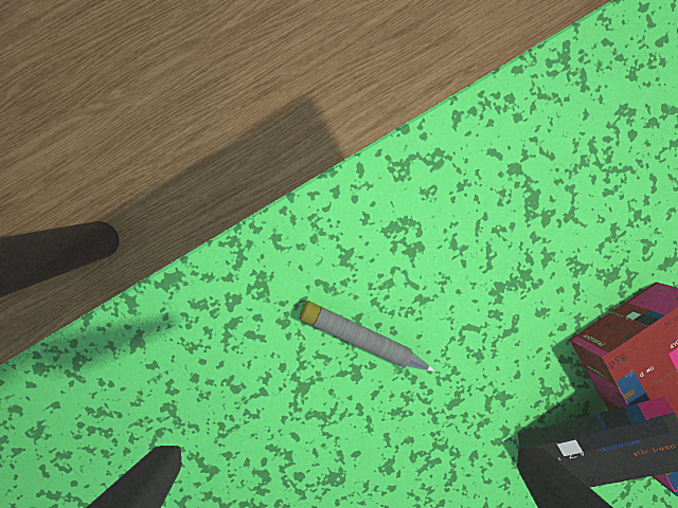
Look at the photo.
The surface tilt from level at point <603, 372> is 89 degrees.
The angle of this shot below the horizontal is 79 degrees.
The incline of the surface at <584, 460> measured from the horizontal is 26 degrees.
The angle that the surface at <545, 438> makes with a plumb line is 1 degree.
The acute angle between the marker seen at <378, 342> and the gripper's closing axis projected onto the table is 28 degrees.
